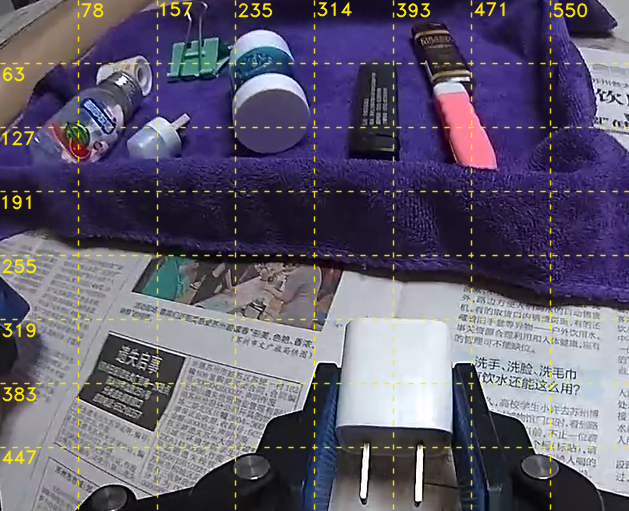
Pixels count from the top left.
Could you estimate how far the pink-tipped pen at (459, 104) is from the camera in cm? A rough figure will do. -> about 20 cm
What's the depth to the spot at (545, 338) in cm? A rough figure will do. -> about 14 cm
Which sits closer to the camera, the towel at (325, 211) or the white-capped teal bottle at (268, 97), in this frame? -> the towel
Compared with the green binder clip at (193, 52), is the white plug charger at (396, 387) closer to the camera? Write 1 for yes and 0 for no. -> 1
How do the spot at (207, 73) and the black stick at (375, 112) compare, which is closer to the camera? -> the black stick at (375, 112)
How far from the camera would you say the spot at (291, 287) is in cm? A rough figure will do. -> about 17 cm
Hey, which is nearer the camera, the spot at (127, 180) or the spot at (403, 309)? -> the spot at (403, 309)
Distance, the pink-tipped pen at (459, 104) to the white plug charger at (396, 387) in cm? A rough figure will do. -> about 15 cm
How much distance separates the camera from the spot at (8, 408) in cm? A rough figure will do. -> about 17 cm
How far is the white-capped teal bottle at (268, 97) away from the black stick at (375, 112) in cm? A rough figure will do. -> about 5 cm
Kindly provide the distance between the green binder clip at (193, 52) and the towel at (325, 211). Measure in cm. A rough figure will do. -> about 20 cm
